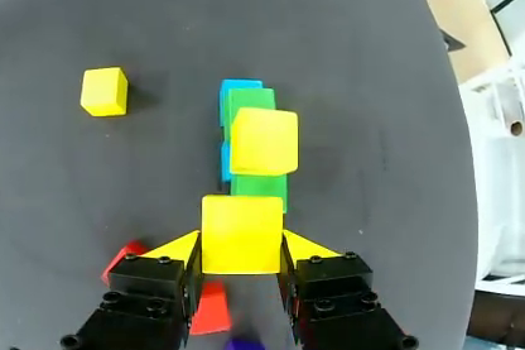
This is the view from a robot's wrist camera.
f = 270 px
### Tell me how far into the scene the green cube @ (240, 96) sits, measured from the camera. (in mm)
About 160mm

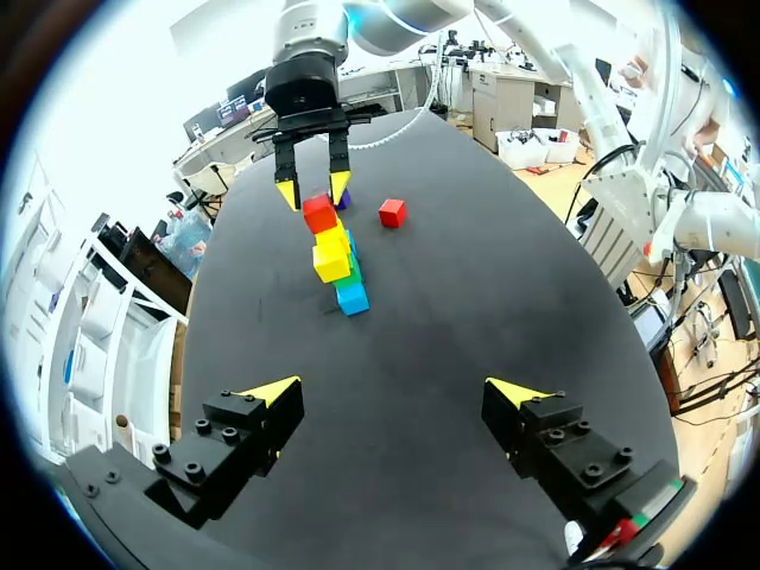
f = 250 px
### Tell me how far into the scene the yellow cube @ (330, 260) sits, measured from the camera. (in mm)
About 243mm

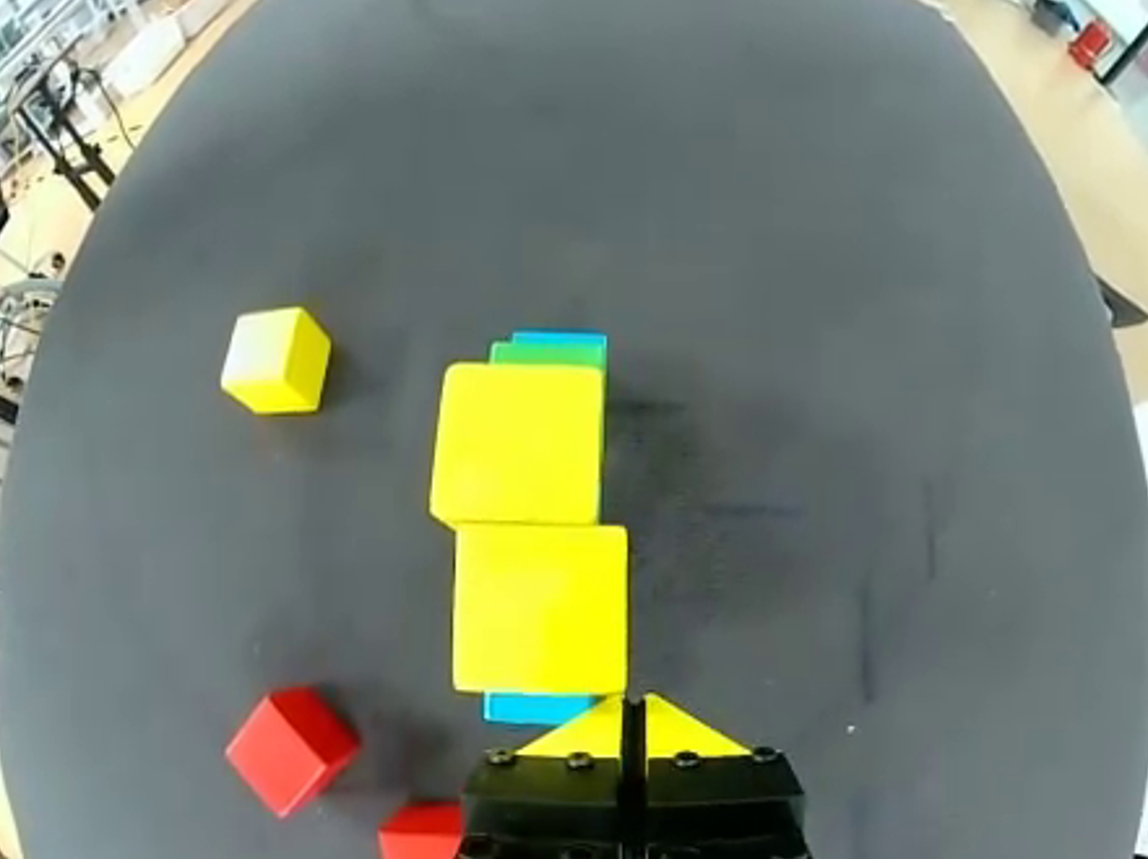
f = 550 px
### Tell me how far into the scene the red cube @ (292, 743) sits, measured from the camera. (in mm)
About 127mm

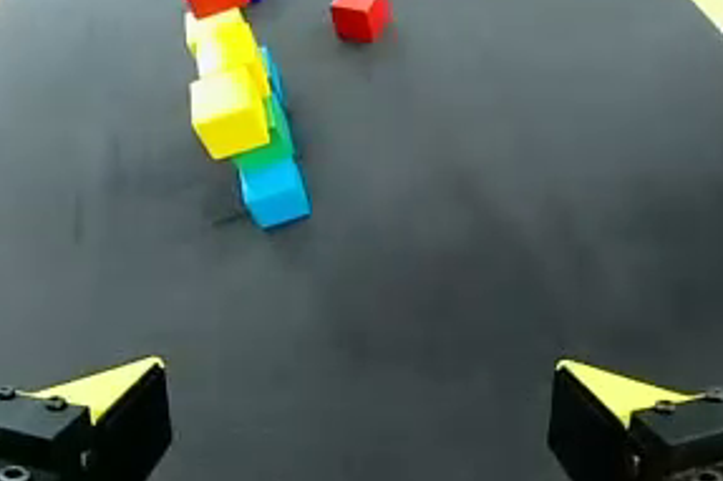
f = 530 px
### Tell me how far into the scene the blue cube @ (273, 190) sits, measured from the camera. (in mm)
About 286mm

